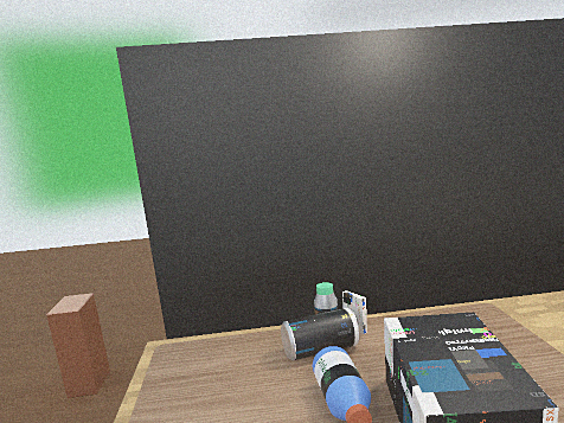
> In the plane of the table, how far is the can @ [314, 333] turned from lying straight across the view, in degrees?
17
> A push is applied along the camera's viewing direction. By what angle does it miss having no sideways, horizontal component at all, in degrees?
79
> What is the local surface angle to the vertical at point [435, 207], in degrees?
0
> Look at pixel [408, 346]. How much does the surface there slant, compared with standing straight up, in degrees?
90
